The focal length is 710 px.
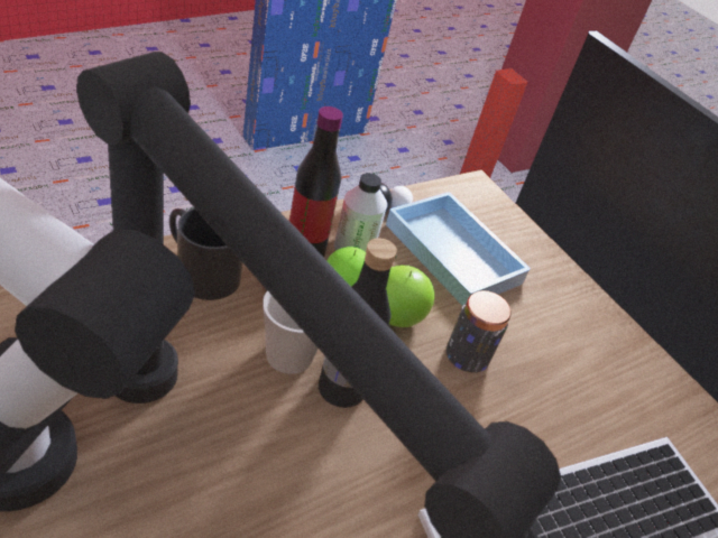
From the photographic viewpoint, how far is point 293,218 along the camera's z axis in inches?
38.13

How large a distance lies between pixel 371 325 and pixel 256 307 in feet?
1.61

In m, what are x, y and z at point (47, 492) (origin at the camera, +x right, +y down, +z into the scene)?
(-0.298, 0.215, 0.689)

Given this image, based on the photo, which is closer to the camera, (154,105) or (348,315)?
(348,315)

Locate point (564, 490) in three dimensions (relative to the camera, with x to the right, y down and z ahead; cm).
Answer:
(23.5, 25.3, 79.8)

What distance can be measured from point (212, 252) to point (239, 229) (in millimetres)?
384

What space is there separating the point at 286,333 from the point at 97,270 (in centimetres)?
33.7

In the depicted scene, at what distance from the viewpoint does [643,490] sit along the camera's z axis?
814mm

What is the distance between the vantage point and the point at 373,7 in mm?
2567

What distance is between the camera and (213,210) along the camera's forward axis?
0.51m

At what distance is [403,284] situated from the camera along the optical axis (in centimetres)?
90.7

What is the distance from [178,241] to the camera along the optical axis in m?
0.89

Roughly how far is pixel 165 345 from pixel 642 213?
808mm

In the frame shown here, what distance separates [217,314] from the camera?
0.91 meters

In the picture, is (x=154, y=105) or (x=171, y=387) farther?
(x=171, y=387)

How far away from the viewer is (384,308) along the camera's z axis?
747mm

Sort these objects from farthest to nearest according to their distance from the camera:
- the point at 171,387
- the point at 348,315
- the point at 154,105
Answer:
the point at 171,387 > the point at 154,105 > the point at 348,315

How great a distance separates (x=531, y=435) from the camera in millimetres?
432

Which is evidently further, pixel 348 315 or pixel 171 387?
pixel 171 387

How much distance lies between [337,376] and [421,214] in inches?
16.26

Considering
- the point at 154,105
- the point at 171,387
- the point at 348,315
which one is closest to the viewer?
the point at 348,315

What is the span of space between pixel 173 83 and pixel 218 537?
0.43 meters

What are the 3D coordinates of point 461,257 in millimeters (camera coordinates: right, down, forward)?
(158, -18, 1082)
